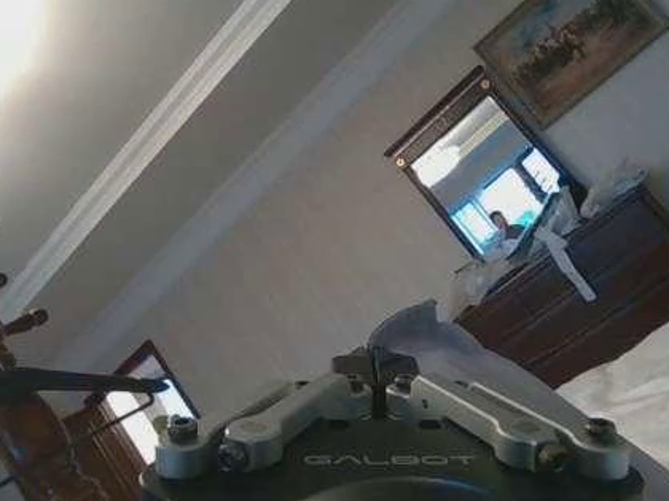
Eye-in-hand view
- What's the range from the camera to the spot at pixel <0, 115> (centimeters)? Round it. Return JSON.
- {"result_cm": 246}
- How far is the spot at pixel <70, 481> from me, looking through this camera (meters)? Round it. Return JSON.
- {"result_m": 0.82}
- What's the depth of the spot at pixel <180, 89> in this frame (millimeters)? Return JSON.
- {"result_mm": 3077}
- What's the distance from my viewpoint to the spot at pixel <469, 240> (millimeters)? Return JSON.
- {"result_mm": 3568}
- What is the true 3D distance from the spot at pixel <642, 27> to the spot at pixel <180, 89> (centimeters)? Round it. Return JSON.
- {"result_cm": 236}
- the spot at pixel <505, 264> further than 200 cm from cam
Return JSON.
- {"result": true}
